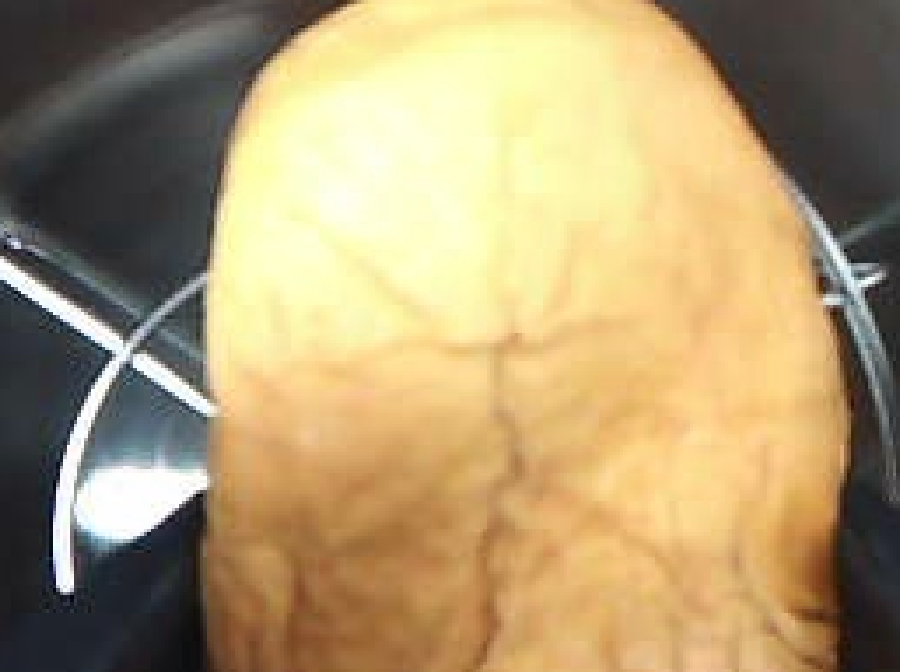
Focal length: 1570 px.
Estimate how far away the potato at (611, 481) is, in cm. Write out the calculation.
Real span ≈ 4.2 cm
Opposite edges: (211, 481), (842, 481)
Apparent span = 842 − 211 = 631 px
Depth = focal length × real span ÷ apparent span = 1570 × 4.2 ÷ 631 = 10.5 cm
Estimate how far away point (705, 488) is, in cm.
10.3
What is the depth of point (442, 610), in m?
0.099
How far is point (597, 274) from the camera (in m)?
0.103
